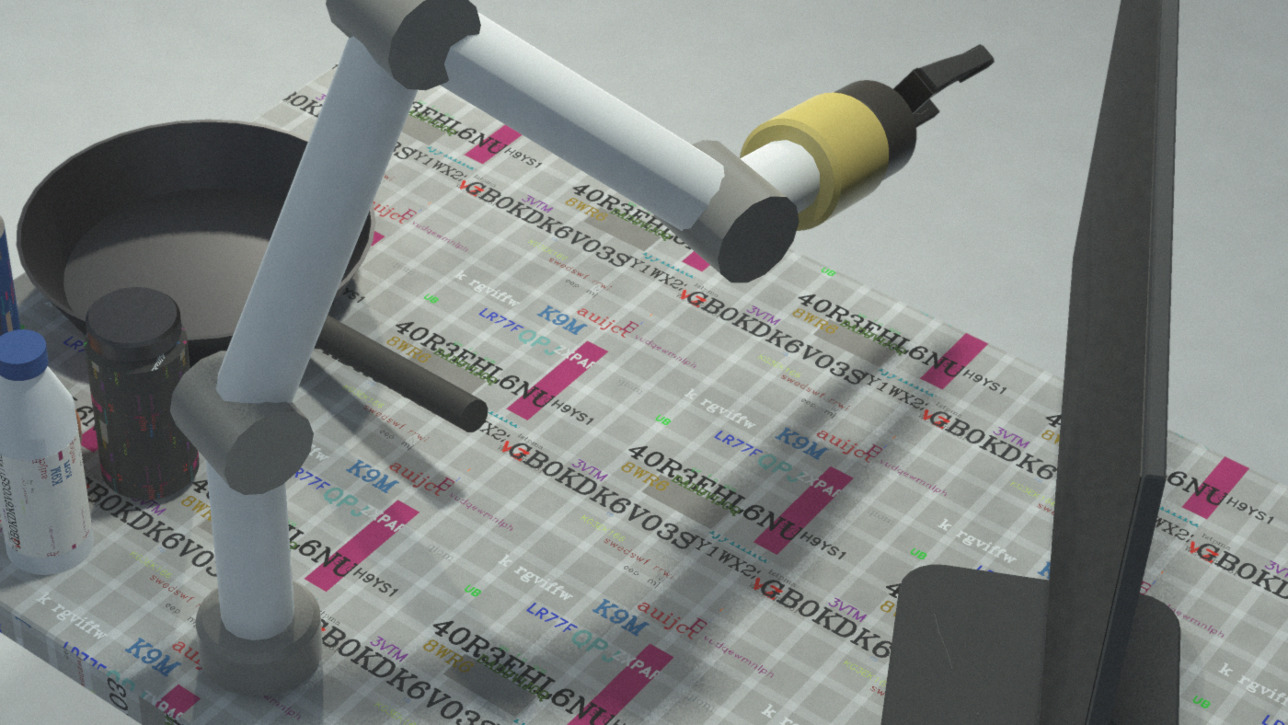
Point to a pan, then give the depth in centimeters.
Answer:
(195, 240), 183.0 centimeters

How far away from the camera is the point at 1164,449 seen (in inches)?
39.32

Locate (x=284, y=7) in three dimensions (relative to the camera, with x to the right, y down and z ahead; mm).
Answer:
(-439, -433, 3219)

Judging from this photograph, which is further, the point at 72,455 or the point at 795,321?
the point at 795,321

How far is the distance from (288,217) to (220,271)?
1.492ft

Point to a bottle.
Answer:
(40, 462)

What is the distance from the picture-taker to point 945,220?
295.1 cm

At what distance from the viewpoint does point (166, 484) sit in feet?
5.35

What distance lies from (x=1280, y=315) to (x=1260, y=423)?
7.21 inches

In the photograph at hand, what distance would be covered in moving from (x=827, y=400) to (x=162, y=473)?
43.5cm

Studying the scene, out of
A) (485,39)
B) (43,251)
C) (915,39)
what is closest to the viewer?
(485,39)

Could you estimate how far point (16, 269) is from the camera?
9.269 ft

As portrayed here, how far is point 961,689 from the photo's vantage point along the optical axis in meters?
1.54

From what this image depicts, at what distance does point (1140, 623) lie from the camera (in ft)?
5.19

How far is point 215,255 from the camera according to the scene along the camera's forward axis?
5.968 ft

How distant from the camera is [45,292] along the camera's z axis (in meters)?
1.72

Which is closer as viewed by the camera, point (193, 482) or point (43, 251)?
point (193, 482)

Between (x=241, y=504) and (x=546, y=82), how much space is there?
29.4cm

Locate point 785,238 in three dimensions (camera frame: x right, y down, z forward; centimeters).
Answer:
(7.6, -6.6, 141.2)
